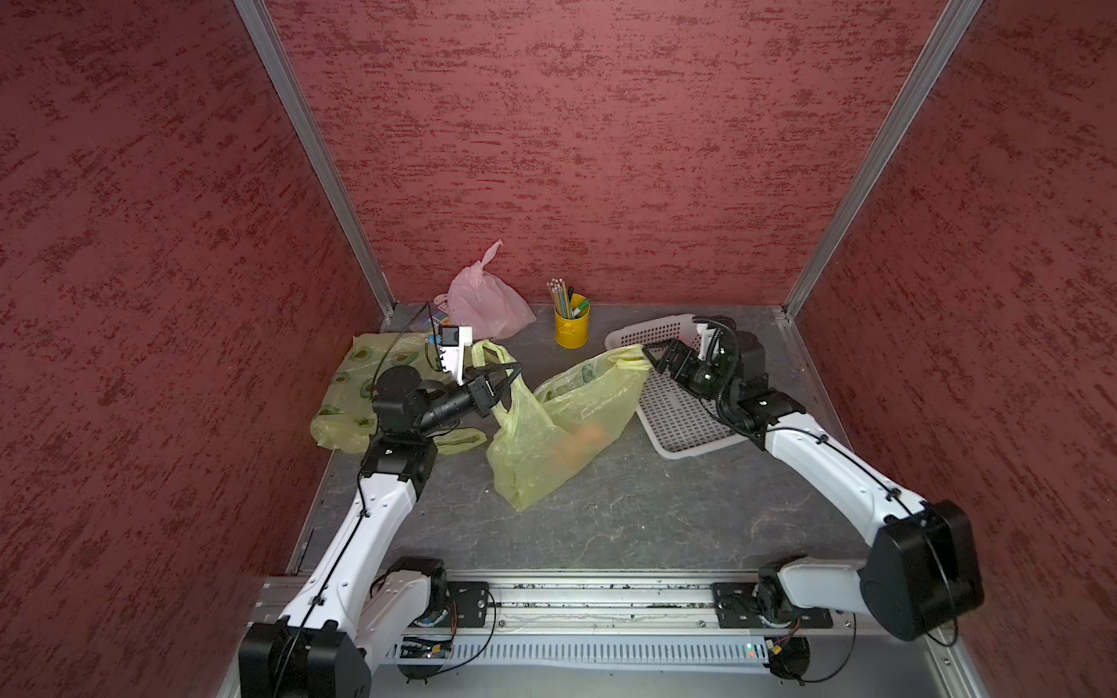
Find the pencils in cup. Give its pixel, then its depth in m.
(567, 302), 1.058 m
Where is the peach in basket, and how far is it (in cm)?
(567, 451), 77.1 cm
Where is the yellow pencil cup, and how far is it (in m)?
(568, 332), 1.078 m
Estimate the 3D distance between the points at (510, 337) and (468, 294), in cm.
15.6
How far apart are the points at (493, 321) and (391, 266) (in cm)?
37.8
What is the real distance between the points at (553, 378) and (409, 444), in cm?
28.1
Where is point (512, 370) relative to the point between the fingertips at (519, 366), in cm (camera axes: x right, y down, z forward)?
-1.1, 0.5, -0.6
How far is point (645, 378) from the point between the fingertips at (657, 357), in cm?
5.4
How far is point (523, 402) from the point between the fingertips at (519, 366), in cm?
6.2
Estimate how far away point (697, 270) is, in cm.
115.9
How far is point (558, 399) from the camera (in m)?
0.806
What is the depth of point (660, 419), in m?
0.995
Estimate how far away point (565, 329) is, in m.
1.072
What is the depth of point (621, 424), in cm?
87.0
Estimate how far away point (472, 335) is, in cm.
64.5
